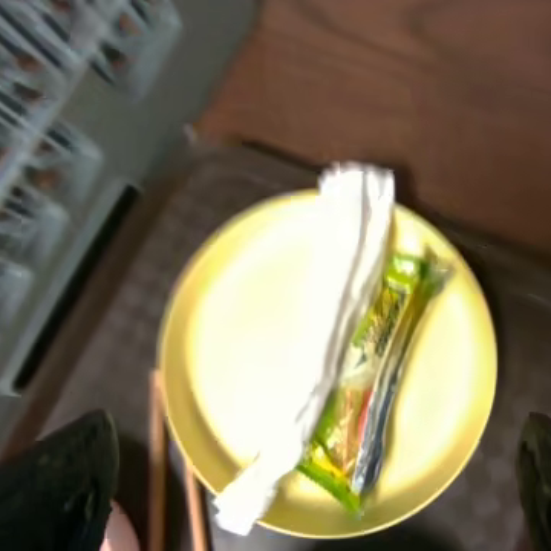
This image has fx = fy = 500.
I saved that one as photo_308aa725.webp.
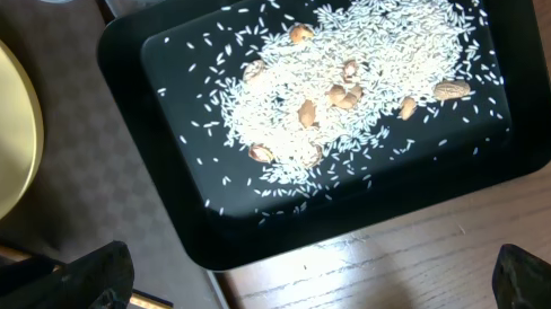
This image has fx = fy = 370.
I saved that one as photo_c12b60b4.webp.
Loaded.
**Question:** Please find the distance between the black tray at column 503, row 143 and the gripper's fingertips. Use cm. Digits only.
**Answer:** 24.4

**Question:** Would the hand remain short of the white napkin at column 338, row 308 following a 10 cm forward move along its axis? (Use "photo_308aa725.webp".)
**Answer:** Yes

